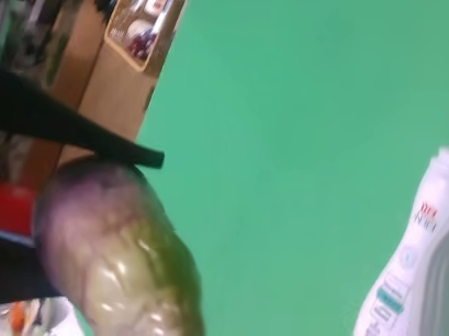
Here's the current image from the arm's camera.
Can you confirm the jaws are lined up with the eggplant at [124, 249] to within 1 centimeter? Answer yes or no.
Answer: No
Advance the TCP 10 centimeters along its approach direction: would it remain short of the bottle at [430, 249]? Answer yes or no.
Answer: Yes
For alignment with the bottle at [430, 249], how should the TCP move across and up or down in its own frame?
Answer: Right 10.9 centimeters, down 12.6 centimeters
